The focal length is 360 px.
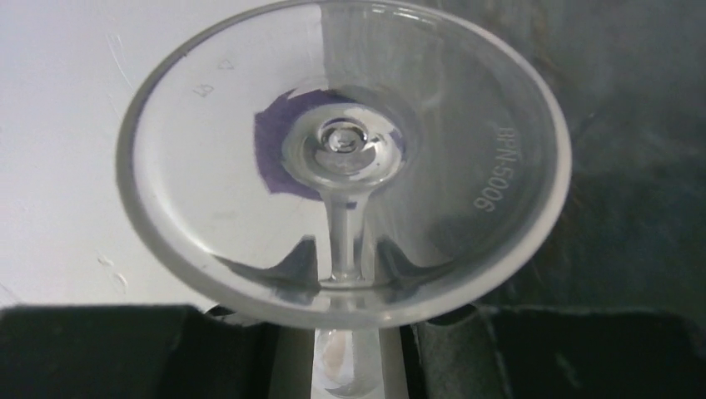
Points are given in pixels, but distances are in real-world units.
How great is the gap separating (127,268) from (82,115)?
12.6cm

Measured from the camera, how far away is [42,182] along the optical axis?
0.220 meters

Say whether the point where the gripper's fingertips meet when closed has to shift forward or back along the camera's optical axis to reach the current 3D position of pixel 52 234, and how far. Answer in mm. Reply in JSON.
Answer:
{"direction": "forward", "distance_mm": 92}

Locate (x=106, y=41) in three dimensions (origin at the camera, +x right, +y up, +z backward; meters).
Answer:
(-0.130, 0.085, -0.190)

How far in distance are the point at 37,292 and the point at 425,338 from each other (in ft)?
1.067

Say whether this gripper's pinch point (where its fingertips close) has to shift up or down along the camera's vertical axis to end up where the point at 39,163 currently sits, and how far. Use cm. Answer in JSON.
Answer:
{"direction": "up", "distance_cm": 3.9}

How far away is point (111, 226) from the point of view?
253mm

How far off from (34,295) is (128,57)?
19.9 cm

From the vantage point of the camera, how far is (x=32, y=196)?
223 millimetres

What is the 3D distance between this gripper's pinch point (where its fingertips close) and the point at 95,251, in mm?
216

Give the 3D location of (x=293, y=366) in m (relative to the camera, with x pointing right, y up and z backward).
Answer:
(-0.012, -0.035, -0.076)

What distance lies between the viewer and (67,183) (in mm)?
225

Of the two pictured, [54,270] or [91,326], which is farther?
[54,270]

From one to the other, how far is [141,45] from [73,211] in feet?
0.405

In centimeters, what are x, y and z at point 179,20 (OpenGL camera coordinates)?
(-9.4, 9.9, -19.5)

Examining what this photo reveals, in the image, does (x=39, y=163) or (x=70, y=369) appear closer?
(x=70, y=369)

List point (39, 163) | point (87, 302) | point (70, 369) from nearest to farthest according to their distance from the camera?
point (70, 369), point (39, 163), point (87, 302)

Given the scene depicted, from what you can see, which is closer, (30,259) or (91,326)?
(91,326)

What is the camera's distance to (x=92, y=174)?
22.7 cm

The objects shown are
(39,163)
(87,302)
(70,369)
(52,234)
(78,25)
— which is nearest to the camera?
(70,369)

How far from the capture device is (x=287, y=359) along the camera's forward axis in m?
0.069

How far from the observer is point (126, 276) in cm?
28.2

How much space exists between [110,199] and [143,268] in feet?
0.227

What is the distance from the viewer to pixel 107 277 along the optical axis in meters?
0.276

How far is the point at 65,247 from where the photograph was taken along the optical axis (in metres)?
0.250

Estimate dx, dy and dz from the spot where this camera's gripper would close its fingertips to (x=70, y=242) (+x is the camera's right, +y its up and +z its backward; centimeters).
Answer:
(-19.4, -1.2, -9.9)
